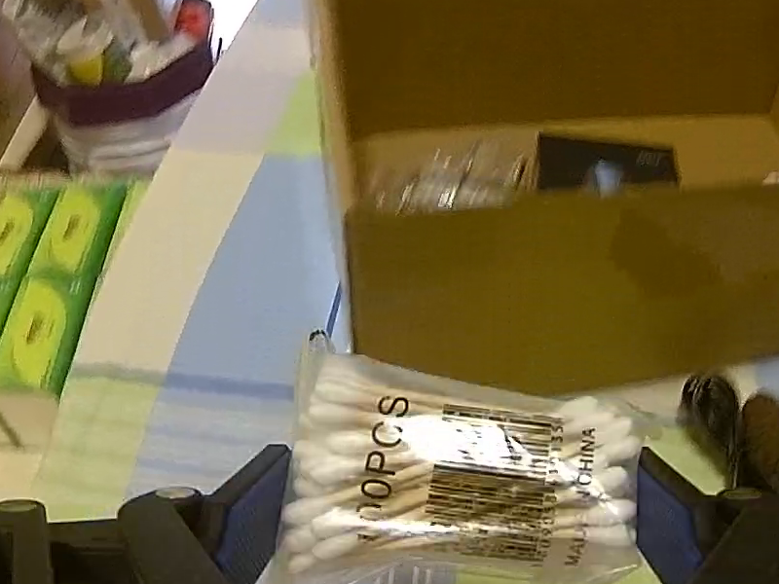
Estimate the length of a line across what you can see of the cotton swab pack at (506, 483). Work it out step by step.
Actual span ≈ 6.5 cm
Edges: (292, 477), (632, 488)
Span in the image = √((632 − 292)² + (488 − 477)²) = 340 px
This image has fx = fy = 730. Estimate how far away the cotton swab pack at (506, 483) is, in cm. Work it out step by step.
Distance = focal length × actual span / span in the image = 730 × 6.5 / 340 = 14.0 cm
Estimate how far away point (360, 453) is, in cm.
13.7
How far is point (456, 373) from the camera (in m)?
0.30
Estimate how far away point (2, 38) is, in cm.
90.8
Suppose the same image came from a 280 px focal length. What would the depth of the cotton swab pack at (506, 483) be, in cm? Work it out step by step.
Distance = focal length × actual span / span in the image = 280 × 6.5 / 340 = 5.4 cm
